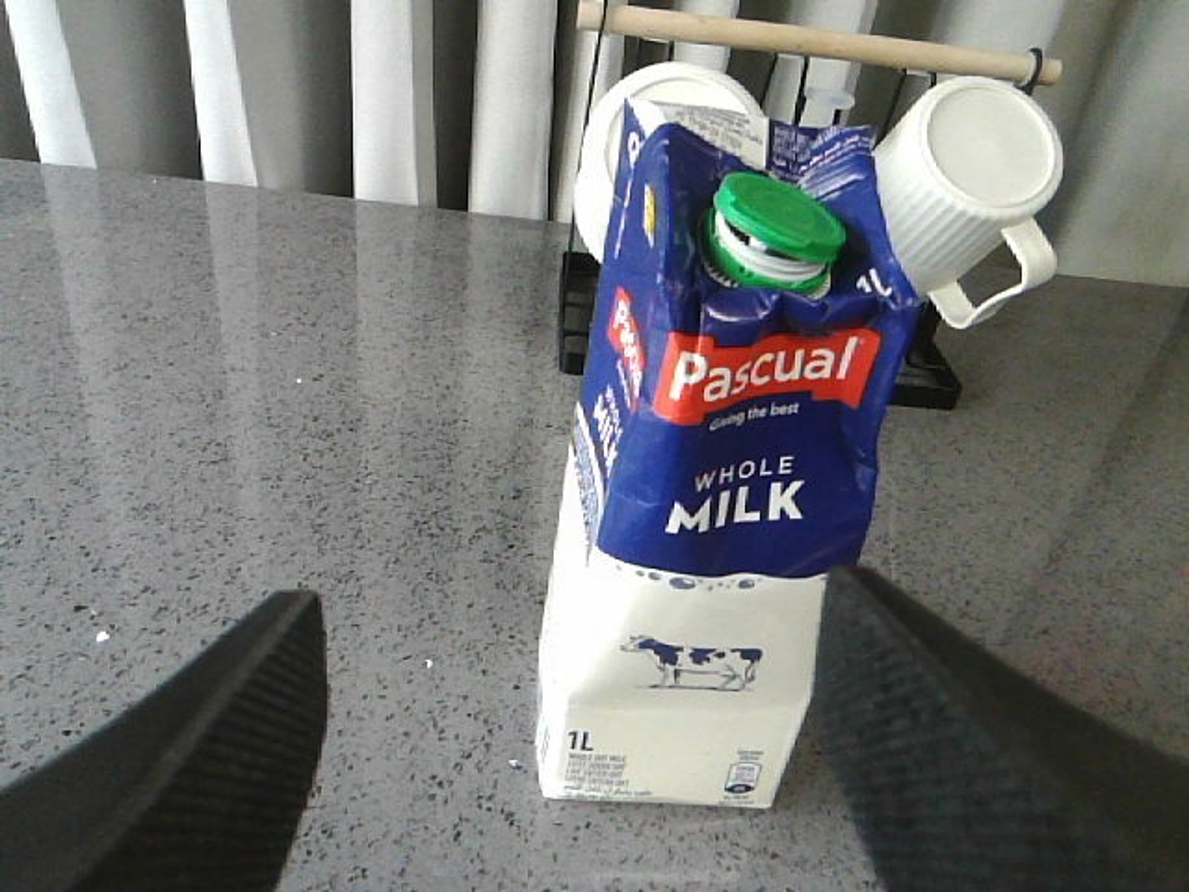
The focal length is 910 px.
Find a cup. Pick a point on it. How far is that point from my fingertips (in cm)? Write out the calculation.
Where the fingertips would meet: pixel (590, 668), depth ≈ 11.6 cm
Cup: pixel (968, 166), depth ≈ 41.7 cm
Ahead = object depth - fingertip depth = 41.7 - 11.6 = 30.1 cm
Right of the fingertips ≈ 17.0 cm
Down from the fingertips ≈ -14.2 cm
Straight-line distance = sqrt(ahead^2 + right^2 + down^2) = sqrt(30.1^2 + 17.0^2 + (-14.2)^2) = 37.4 cm
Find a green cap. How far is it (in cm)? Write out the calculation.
Location: (762, 205)
Opposite edges: (721, 182), (839, 249)
Apparent size = sqrt((839 - 721)^2 + (249 - 182)^2) = 136 px
Real size ≈ 2.9 cm
Distance from the camera = focal length * real size / apparent size = 910 * 2.9 / 136 = 19.4 cm
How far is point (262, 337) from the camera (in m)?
0.496
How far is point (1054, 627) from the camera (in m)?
0.380
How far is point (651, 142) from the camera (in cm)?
21.4
